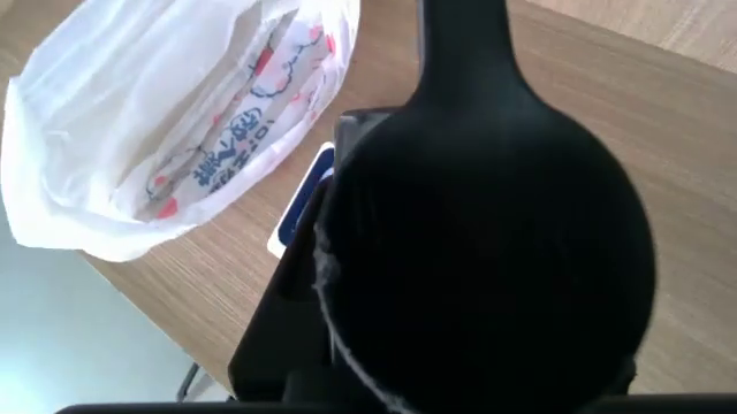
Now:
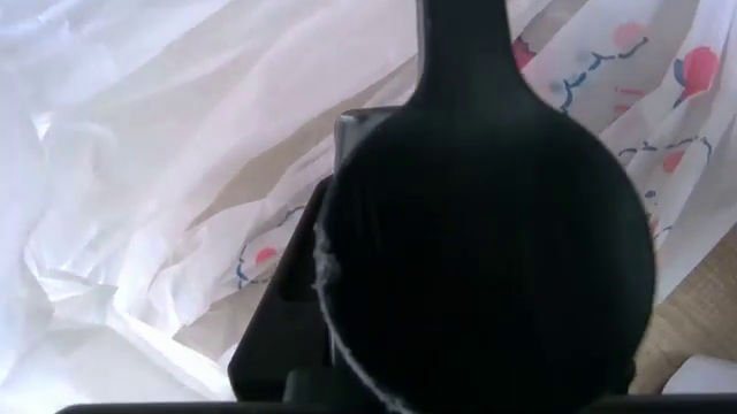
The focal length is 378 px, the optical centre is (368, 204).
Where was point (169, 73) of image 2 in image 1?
[86, 101]
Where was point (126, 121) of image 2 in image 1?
[73, 125]
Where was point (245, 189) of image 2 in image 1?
[145, 155]
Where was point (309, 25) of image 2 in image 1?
[146, 68]
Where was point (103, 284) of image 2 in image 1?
[80, 201]
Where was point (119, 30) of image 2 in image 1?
[61, 87]
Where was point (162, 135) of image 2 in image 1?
[92, 131]
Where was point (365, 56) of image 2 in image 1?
[186, 76]
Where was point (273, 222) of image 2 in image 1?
[163, 168]
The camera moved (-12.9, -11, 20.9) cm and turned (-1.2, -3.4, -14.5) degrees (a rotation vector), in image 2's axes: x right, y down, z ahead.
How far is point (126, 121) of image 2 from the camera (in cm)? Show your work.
In image 1: (73, 125)
Lens distortion: small
With the camera's turn undone = (73, 125) rotated by (1.2, 3.4, 14.5) degrees = (134, 54)
Disparity in y = 54 − 121 = -67 px
Pixels from centre = 54 − 204 = -150 px
Depth = (focal length × move down − pixels from centre × move ahead) / disparity = (378 × (-11) − (-150) × 20.9) / (-67) = (-4158 − (-3135)) / (-67) = -1023 / (-67) = 15.3 cm
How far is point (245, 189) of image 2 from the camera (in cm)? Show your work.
In image 1: (145, 155)
Lens distortion: small
With the camera's turn undone = (145, 155) rotated by (1.2, 3.4, 14.5) degrees = (193, 99)
Disparity in y = 99 − 189 = -90 px
Pixels from centre = 99 − 204 = -105 px
Depth = (focal length × move down − pixels from centre × move ahead) / disparity = (378 × (-11) − (-105) × 20.9) / (-90) = (-4158 − (-2194.5)) / (-90) = -1963.5 / (-90) = 21.8 cm
